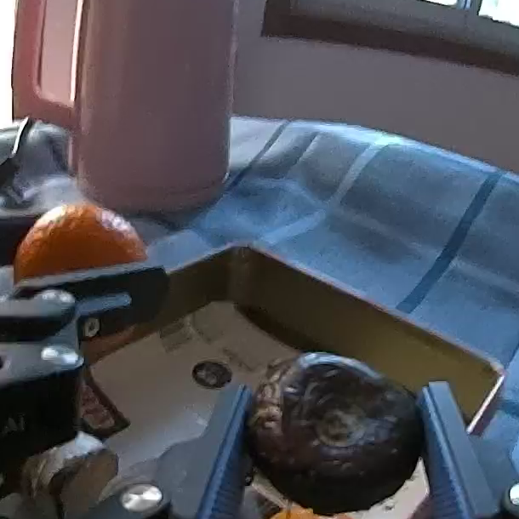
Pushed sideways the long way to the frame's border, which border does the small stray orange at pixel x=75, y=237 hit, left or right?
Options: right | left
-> right
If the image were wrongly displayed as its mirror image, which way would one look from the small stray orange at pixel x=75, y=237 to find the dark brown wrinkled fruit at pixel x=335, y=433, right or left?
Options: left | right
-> left
